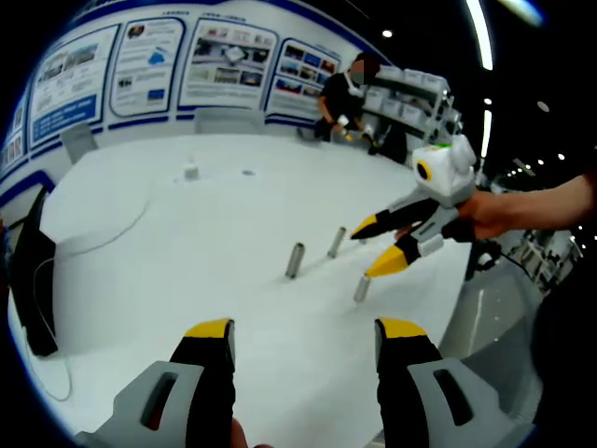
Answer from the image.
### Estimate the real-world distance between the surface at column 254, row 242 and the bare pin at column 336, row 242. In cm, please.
13.2 cm.

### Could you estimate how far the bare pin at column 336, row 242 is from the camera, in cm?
31.4 cm.

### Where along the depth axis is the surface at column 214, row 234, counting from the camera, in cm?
30.2 cm.

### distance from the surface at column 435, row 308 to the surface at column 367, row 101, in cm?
296.7 cm.

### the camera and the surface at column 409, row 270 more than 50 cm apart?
No.

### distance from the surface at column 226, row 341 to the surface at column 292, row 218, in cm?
33.0 cm.

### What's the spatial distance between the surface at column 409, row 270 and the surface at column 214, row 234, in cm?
37.3 cm.

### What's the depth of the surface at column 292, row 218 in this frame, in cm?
39.7 cm.

